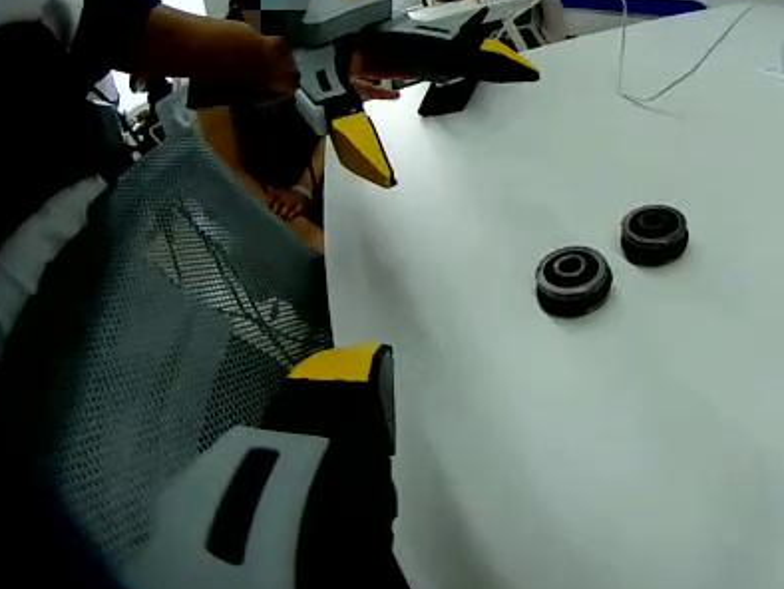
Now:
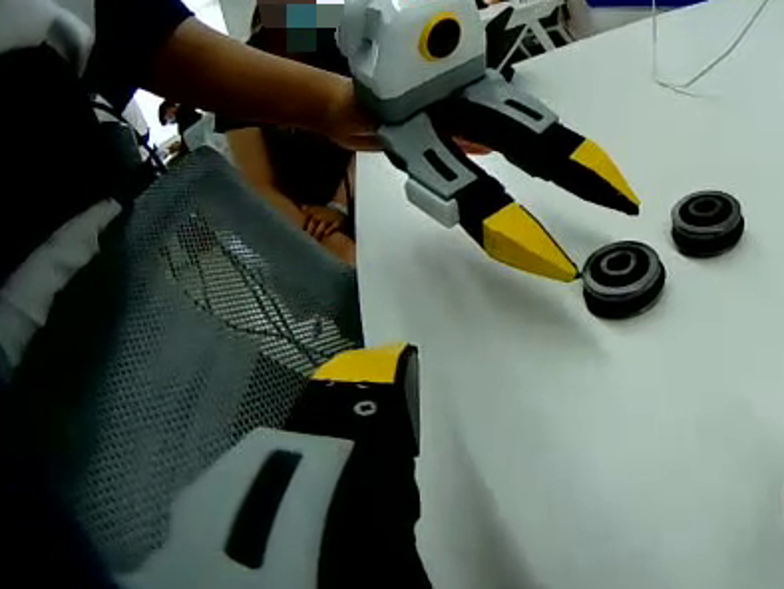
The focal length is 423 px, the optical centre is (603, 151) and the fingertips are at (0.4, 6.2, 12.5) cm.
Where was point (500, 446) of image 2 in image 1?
[457, 433]
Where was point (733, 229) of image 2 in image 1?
[678, 242]
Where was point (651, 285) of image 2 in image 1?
[599, 288]
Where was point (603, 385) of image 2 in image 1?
[555, 382]
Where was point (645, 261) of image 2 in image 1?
[594, 266]
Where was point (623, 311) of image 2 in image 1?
[572, 310]
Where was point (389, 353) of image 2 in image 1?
[363, 351]
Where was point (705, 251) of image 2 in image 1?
[651, 260]
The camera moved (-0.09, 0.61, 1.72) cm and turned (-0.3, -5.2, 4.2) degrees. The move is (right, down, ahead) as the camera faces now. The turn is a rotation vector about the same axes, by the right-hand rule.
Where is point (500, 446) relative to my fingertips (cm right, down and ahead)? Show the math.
Same point in image 1: (457, 433)
Lens distortion: too large to triangulate
Depth ≈ 14.5 cm
Right of the camera ≈ -4.4 cm
Down from the camera ≈ 12.6 cm
From the fingertips = (right, down, depth) - fingertips = (-4.4, 12.6, 14.5) - (0.4, 6.2, 12.5) = (-4.8, 6.4, 2.0) cm
Between the fingers? no
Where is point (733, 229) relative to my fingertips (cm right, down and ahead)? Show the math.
Same point in image 1: (678, 242)
Lens distortion: small
Without the rotation = (678, 242) rotated by (0.3, 5.2, -4.2) degrees = (725, 234)
Disparity in x = 725 - 733 = -8 px, too small to triangulate
Depth ≈ 22.2 cm
Right of the camera ≈ 7.1 cm
Down from the camera ≈ 4.3 cm
From the fingertips = (right, down, depth) - fingertips = (7.1, 4.3, 22.2) - (0.4, 6.2, 12.5) = (6.7, -1.9, 9.7) cm
Between the fingers? no
